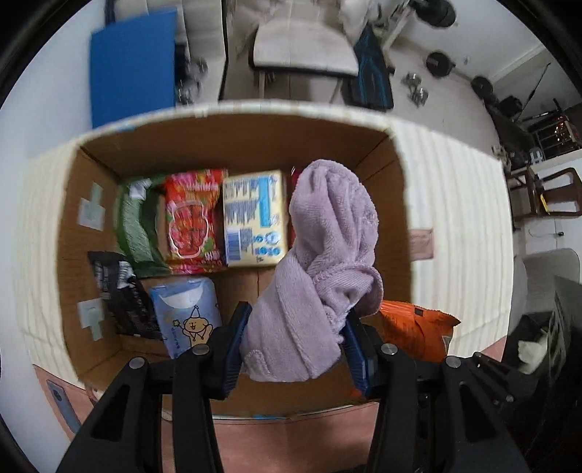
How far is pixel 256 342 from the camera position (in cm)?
8.2

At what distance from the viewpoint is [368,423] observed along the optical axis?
0.882ft

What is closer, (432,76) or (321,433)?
(321,433)

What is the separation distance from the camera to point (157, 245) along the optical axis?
212mm

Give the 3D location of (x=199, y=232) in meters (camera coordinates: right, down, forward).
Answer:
(-0.100, -0.004, 0.227)

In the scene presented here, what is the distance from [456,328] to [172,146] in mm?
540

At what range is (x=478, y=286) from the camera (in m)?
0.327

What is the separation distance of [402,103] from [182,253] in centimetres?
160.7

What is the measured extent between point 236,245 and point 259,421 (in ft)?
0.887

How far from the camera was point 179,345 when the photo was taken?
0.201 m

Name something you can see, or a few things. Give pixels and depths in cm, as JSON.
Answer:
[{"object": "cardboard box", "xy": [394, 174], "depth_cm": 19.5}, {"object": "lilac towel", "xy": [328, 262], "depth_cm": 8.3}]

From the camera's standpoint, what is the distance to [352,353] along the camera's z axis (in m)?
0.078

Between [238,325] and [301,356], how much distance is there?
0.100ft

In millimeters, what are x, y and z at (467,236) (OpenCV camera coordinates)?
(344, -3, 330)

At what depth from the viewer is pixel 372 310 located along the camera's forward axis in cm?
10.0

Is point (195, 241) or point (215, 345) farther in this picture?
point (195, 241)

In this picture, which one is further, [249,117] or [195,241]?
[195,241]

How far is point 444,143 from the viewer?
1.122 ft
